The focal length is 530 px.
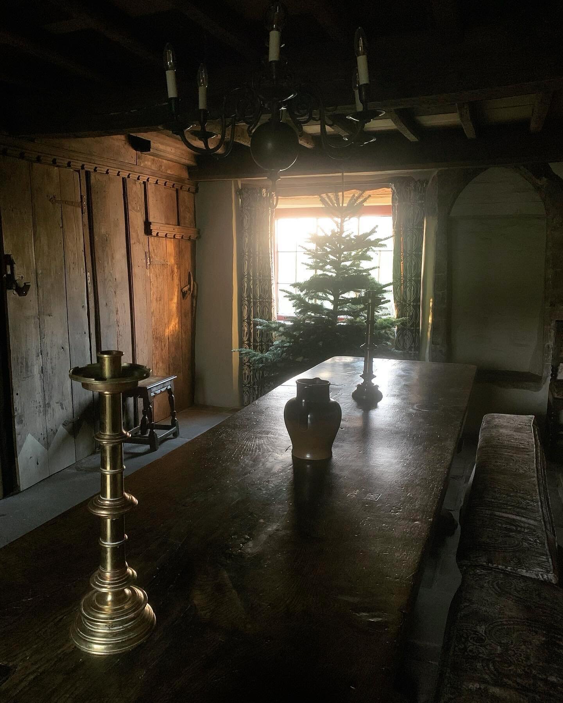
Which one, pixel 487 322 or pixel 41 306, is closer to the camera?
pixel 41 306

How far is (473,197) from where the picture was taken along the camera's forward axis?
15.7 ft

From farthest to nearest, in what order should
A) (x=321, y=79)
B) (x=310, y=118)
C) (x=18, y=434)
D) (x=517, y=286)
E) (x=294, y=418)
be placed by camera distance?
1. (x=517, y=286)
2. (x=18, y=434)
3. (x=321, y=79)
4. (x=310, y=118)
5. (x=294, y=418)

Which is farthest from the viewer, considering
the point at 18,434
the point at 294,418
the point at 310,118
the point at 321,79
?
the point at 18,434

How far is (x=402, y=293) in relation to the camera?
5191 millimetres

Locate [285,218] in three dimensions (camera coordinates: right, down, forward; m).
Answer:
(0.04, -1.48, 5.89)

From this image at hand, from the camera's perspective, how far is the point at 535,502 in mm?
1992

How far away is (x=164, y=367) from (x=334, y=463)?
156 inches

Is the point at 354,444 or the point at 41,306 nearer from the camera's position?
the point at 354,444

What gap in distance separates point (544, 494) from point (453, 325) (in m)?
3.09

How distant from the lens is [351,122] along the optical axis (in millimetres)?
3791

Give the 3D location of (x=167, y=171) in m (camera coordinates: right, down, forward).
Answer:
(-1.10, -1.75, 5.15)

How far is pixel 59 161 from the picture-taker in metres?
3.90

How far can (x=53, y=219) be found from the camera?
12.7 ft

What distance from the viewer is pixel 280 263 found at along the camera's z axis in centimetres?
607

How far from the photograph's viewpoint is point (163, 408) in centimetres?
534

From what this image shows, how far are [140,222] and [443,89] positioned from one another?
3.09 meters

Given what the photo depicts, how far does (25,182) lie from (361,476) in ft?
10.7

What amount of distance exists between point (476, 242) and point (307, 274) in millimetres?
1873

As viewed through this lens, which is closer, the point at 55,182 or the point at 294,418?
the point at 294,418

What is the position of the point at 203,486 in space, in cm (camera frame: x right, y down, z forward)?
(-21, 37, 145)

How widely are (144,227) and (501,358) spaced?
351 cm

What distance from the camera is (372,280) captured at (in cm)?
487
